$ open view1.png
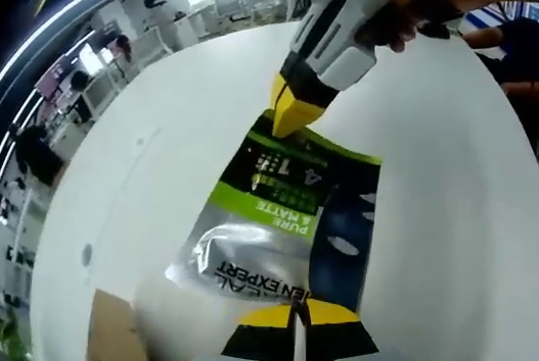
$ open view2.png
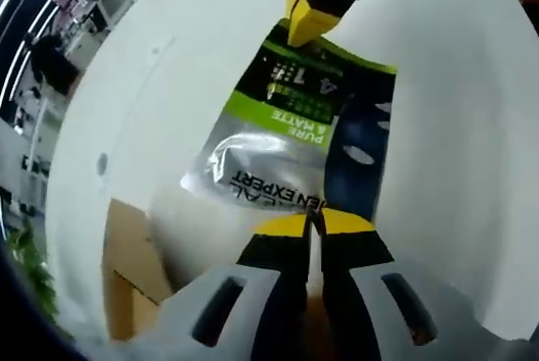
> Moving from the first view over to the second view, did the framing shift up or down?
down
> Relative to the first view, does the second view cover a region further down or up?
down
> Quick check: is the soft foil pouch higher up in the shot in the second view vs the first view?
yes
